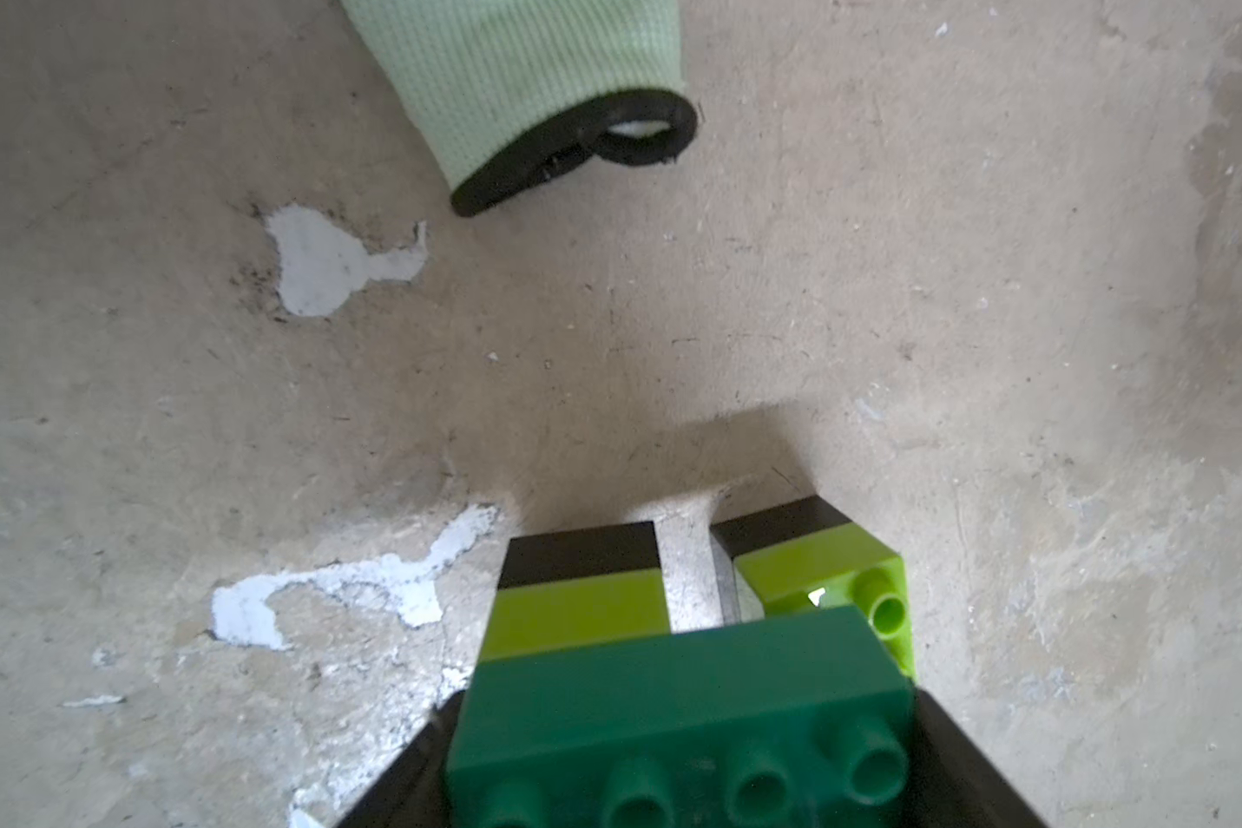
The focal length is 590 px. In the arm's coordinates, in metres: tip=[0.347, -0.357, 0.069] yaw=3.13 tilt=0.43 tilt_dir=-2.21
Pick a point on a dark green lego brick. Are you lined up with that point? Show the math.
Dark green lego brick: at (672, 774)
Spot straight below the gripper: (697, 724)
Offset right in the picture ≈ -0.007 m
Offset up in the picture ≈ 0.006 m (as if seen from straight overhead; perspective puts the point's pixel below the landing spot)
Picture right, in the arm's axes = (cos(yaw), sin(yaw)) = (cos(3.13), sin(3.13)) = (-1.000, 0.012)
Picture up, in the arm's axes = (-sin(yaw), cos(yaw)) = (-0.012, -1.000)
Move = offset right × picture right + offset up × picture up = -0.007 × (-1.000, 0.012) + 0.006 × (-0.012, -1.000) = (0.007, -0.006) m
Target = tip + move = (0.347, -0.357) + (0.007, -0.006) = (0.354, -0.363) m
Length of the move = √(0.007² + (-0.006)²) = 0.009 m
Lined up (within 0.02 m)? 0.009 < 0.02, so yes
